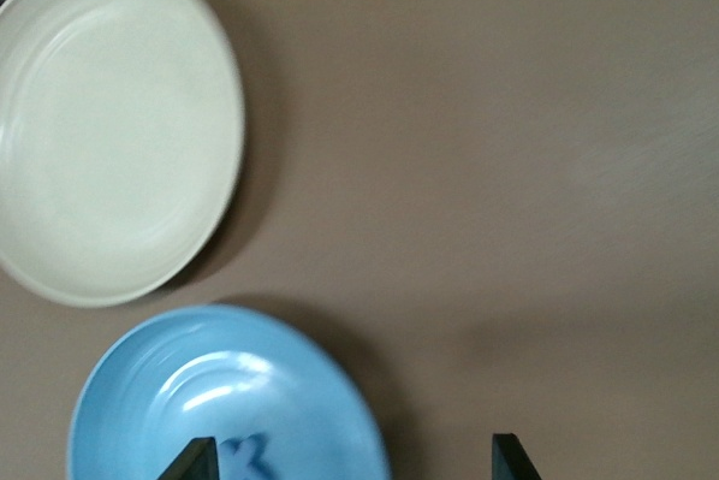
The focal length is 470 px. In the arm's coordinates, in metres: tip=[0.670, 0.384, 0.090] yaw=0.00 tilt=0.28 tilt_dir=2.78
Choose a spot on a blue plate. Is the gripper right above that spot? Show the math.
Blue plate: pixel (229, 373)
Where the gripper would land: (410, 379)
Error right in the picture ≈ -0.107 m
Error up in the picture ≈ 0.000 m
Picture right, in the arm's axes = (cos(yaw), sin(yaw)) = (cos(0.00), sin(0.00)) = (1.000, 0.000)
Picture up, in the arm's axes = (-sin(yaw), cos(yaw)) = (0.000, 1.000)
Move = error right · picture right + error up · picture up = -0.107 · (1.000, 0.000) + 0.000 · (0.000, 1.000) = (-0.107, 0.000) m
New position = tip + move = (0.670, 0.384) + (-0.107, 0.000) = (0.563, 0.384) m
Distance to move = √((-0.107)² + 0.000²) = 0.107 m
Lined up (within 0.02 m)? 0.107 ≥ 0.02, so no
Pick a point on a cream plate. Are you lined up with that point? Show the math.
Cream plate: pixel (122, 95)
Where the gripper would land: (410, 379)
Error right in the picture ≈ -0.175 m
Error up in the picture ≈ 0.168 m
Picture right, in the arm's axes = (cos(yaw), sin(yaw)) = (cos(0.00), sin(0.00)) = (1.000, 0.000)
Picture up, in the arm's axes = (-sin(yaw), cos(yaw)) = (0.000, 1.000)
Move = error right · picture right + error up · picture up = -0.175 · (1.000, 0.000) + 0.168 · (0.000, 1.000) = (-0.175, 0.168) m
New position = tip + move = (0.670, 0.384) + (-0.175, 0.168) = (0.495, 0.552) m
Distance to move = √((-0.175)² + 0.168²) = 0.243 m
Lined up (within 0.02 m)? 0.243 ≥ 0.02, so no
